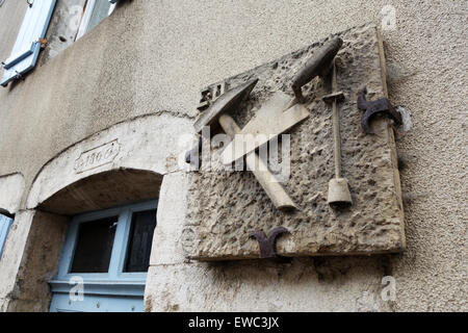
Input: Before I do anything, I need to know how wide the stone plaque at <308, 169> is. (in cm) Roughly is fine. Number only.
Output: 69
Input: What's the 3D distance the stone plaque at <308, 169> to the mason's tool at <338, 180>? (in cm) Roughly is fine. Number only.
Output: 11
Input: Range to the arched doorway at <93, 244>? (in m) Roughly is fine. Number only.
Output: 2.43
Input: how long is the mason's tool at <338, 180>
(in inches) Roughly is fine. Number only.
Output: 14
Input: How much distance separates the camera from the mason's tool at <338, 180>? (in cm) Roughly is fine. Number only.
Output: 128
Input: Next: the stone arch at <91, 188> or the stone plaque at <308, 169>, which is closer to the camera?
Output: stone plaque
